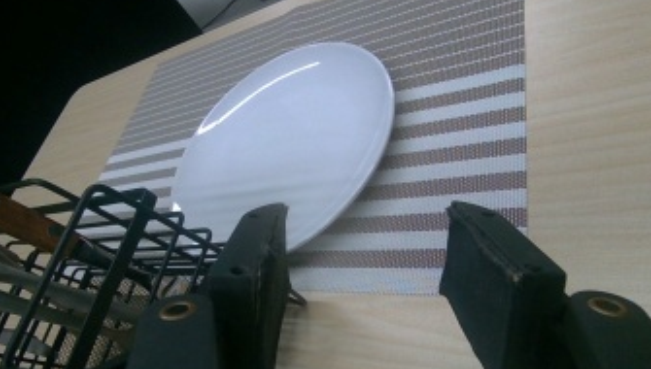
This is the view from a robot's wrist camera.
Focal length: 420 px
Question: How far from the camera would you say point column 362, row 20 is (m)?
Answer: approx. 0.381 meters

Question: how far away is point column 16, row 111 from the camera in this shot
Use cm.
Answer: approx. 122.7 centimeters

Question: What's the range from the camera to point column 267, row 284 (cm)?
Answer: approx. 7.9 centimeters

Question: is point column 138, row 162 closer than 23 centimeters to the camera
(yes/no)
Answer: no

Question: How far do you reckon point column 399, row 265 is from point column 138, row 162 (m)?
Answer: approx. 0.332 meters

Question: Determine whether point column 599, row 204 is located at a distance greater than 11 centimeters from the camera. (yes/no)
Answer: yes

